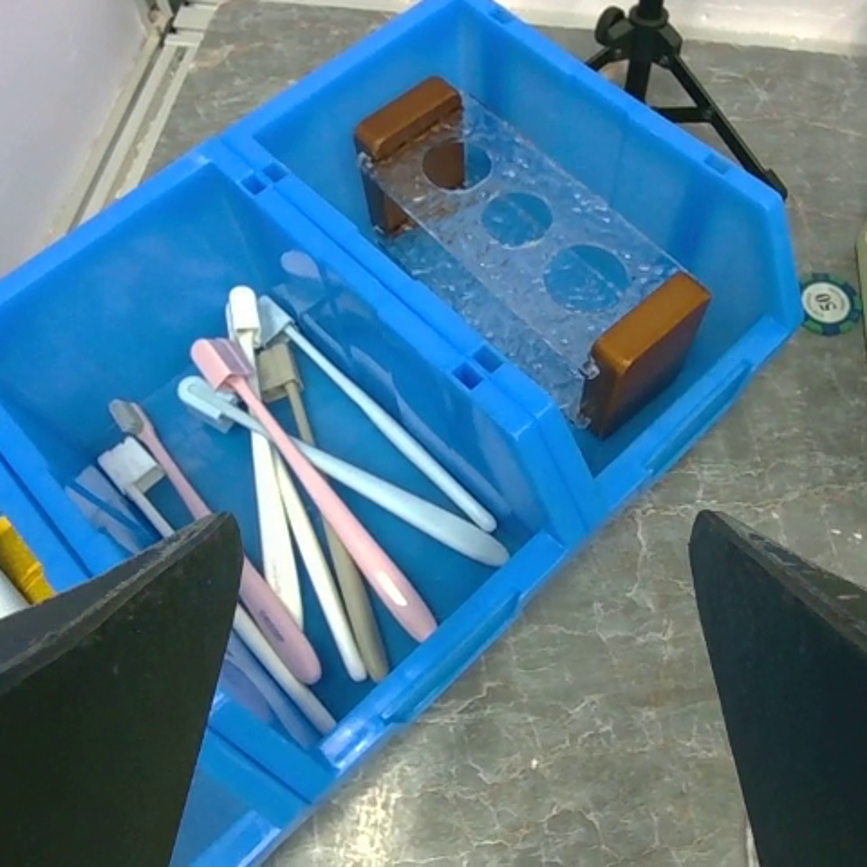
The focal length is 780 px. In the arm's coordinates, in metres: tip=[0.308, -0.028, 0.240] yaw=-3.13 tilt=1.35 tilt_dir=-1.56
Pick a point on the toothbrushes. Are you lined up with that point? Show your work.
Toothbrushes: at (320, 494)
Going straight down, the gripper lands at: (479, 702)
Gap right in the picture ≈ -0.074 m
Gap up in the picture ≈ 0.091 m
Picture right, in the arm's axes = (cos(yaw), sin(yaw)) = (cos(-3.13), sin(-3.13)) = (-1.000, -0.012)
Picture up, in the arm's axes = (-sin(yaw), cos(yaw)) = (0.012, -1.000)
Move = gap right × picture right + gap up × picture up = -0.074 × (-1.000, -0.012) + 0.091 × (0.012, -1.000) = (0.075, -0.090) m
Target = tip + move = (0.308, -0.028) + (0.075, -0.090) = (0.383, -0.118) m
Distance to move = √(0.075² + (-0.090)²) = 0.117 m
Lined up (within 0.02 m)? 0.117 ≥ 0.02, so no
